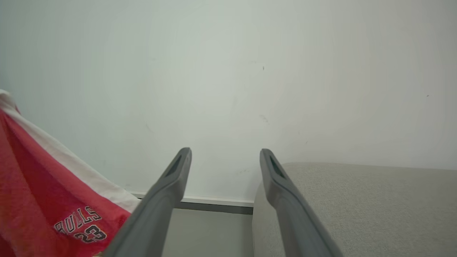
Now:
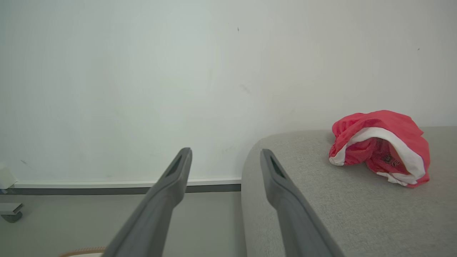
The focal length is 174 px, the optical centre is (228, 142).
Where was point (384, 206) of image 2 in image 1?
[388, 238]
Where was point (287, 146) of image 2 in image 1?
[301, 175]
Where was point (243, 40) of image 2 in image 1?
[267, 78]
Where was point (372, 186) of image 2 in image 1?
[379, 219]
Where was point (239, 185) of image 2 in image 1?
[251, 208]
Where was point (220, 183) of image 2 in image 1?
[231, 204]
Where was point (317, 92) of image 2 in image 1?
[331, 127]
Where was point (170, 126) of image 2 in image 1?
[192, 145]
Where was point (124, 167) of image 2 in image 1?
[144, 178]
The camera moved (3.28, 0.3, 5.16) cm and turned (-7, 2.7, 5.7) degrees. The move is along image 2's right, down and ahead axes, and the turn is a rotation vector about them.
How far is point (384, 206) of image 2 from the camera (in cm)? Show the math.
Match in image 1: (388, 238)
Lens distortion: too large to triangulate
Depth ≈ 22.8 cm
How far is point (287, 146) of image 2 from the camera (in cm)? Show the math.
Match in image 1: (301, 175)
Lens distortion: small
Without the rotation = (301, 175) rotated by (7, -2.7, -5.7) degrees = (292, 146)
Disparity in x = 292 - 287 = 5 px, too small to triangulate
Depth ≈ 40.3 cm
